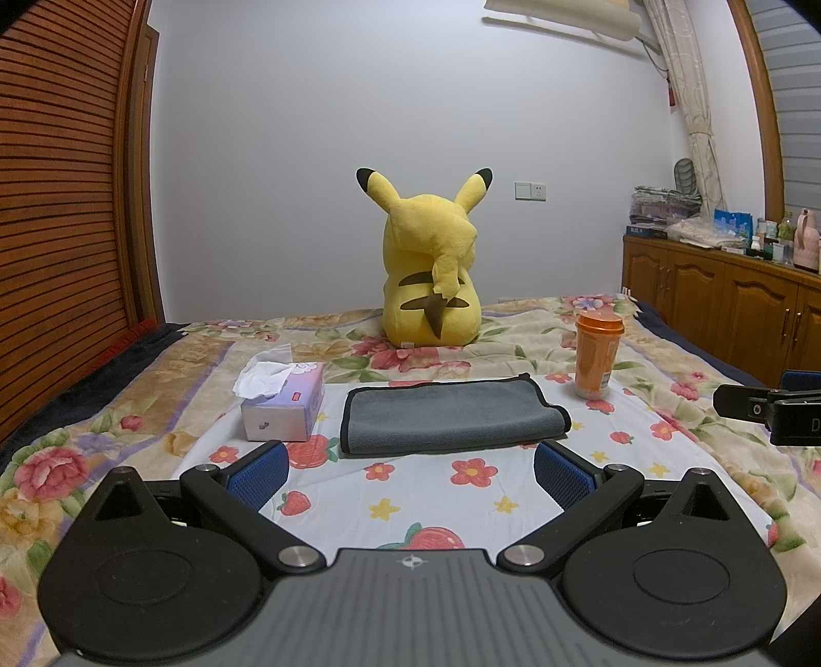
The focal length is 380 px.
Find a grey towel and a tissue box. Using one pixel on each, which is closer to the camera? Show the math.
Grey towel: pixel (431, 417), depth: about 52.0 cm
Tissue box: pixel (286, 415), depth: about 47.2 cm
Comparison: 47.2 < 52.0
Closer: tissue box
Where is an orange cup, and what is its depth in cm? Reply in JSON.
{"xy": [600, 332], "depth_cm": 53.7}
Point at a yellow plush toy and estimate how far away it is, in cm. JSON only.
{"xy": [429, 251], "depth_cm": 80.7}
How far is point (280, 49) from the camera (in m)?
1.359
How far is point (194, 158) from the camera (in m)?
1.510
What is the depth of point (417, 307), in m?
0.840
